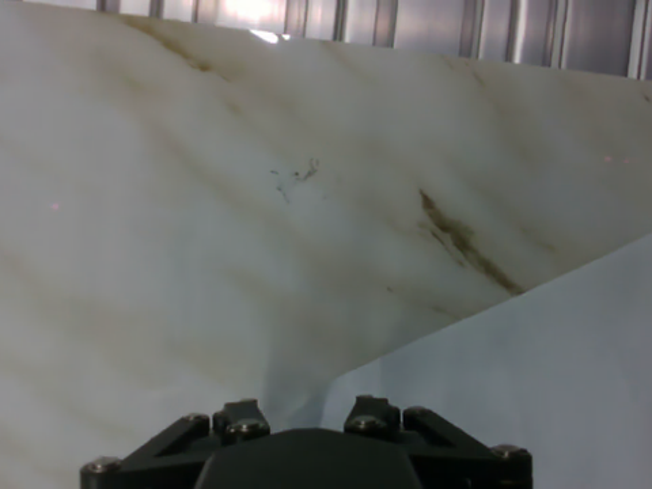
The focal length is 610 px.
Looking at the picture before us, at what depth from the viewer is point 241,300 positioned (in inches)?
10.61

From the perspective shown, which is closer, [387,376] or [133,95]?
[133,95]

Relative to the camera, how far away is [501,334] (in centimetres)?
28.6

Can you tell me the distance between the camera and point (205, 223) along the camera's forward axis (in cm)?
26.6

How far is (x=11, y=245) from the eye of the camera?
256mm

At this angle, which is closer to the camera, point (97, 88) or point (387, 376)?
point (97, 88)

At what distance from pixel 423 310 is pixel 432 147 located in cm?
7.4

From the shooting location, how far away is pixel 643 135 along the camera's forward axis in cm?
29.0

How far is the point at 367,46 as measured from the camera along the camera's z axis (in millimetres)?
271

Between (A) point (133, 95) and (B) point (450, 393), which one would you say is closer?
(A) point (133, 95)

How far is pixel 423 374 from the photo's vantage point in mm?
283

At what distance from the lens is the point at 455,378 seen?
0.934 feet

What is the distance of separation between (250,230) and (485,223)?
0.352 feet

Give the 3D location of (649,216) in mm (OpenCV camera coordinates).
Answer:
(153, -13, 293)

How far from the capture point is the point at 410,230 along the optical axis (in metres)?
0.278

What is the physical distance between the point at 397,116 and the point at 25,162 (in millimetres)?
160

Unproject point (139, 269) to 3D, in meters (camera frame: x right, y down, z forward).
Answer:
(-0.080, 0.011, 0.263)

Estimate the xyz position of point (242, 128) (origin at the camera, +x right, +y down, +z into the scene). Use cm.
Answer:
(-3.6, -5.0, 26.6)

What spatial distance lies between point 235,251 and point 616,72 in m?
0.195

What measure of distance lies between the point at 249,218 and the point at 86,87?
87 millimetres

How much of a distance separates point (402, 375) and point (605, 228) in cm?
11.7
